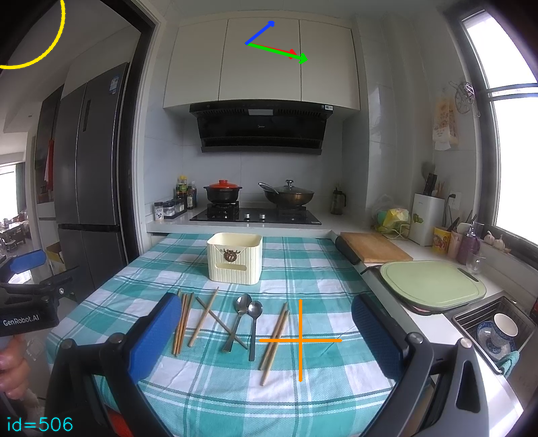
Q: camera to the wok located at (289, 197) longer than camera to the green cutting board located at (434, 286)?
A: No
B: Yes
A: B: Yes
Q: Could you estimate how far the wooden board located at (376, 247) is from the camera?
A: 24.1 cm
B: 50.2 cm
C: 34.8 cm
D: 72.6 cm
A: D: 72.6 cm
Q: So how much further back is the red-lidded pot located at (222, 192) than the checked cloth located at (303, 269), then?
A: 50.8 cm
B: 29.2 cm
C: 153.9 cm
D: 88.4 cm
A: A: 50.8 cm
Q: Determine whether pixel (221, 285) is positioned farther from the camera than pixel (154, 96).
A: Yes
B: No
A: B: No
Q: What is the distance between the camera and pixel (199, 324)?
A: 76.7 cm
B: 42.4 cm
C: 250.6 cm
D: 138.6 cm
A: B: 42.4 cm
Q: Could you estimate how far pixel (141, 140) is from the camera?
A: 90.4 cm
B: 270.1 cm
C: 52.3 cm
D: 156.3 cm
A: A: 90.4 cm
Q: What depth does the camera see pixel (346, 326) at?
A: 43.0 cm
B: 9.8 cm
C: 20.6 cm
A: A: 43.0 cm
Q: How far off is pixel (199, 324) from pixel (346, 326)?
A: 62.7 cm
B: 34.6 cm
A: B: 34.6 cm
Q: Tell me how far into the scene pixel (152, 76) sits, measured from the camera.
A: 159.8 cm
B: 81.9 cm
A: B: 81.9 cm
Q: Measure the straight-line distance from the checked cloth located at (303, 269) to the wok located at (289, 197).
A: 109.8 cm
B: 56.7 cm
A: B: 56.7 cm
